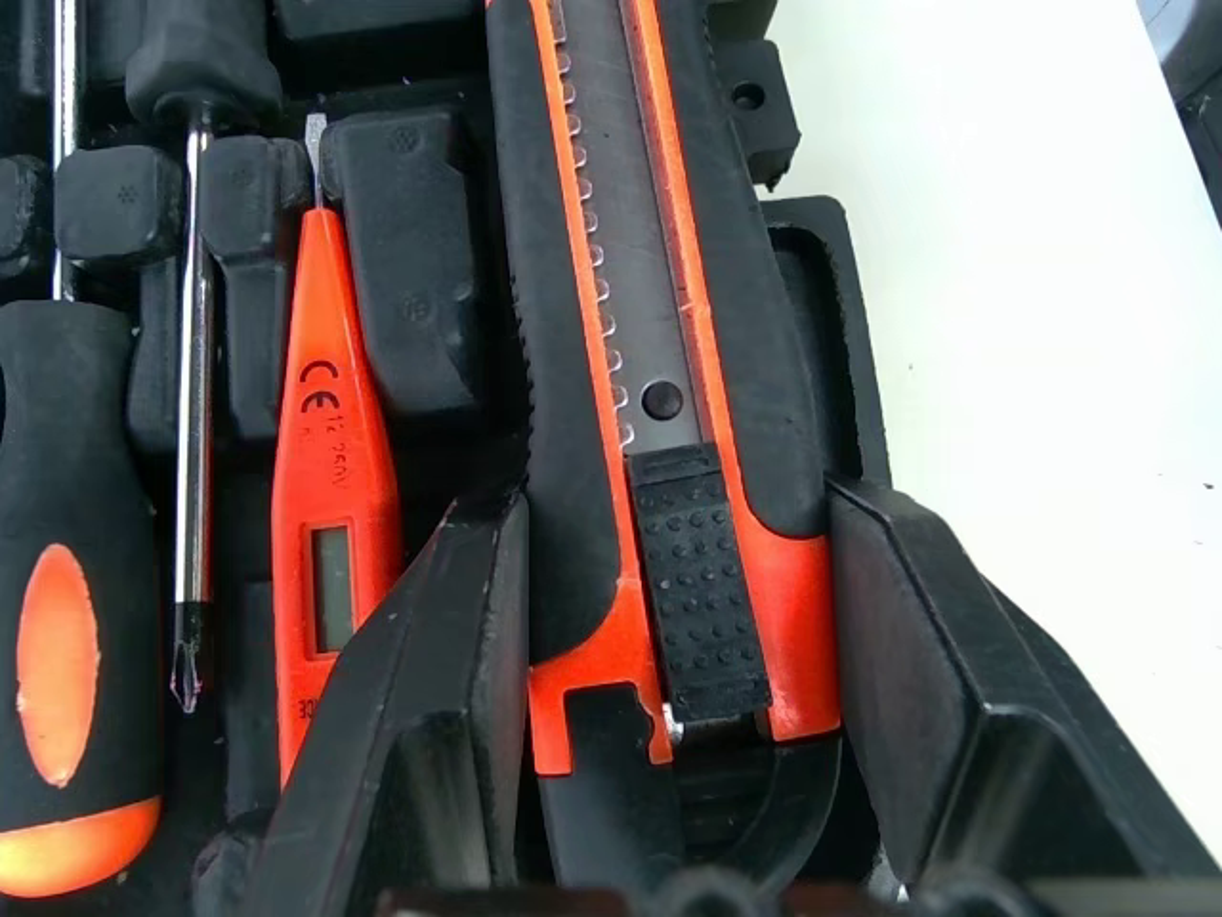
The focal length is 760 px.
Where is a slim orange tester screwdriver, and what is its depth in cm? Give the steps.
Location: (337, 539)
Edges: (277, 450), (387, 447)
Span in pixels = √((387 − 277)² + (450 − 447)²) = 110 px
Physical span ≈ 1.6 cm
Distance from the camera = focal length × physical span / span in pixels = 760 × 1.6 / 110 = 11.1 cm
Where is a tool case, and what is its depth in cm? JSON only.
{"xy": [684, 673], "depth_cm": 9.2}
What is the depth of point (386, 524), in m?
0.10
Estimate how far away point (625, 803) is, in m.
0.09
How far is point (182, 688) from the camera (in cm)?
10.6
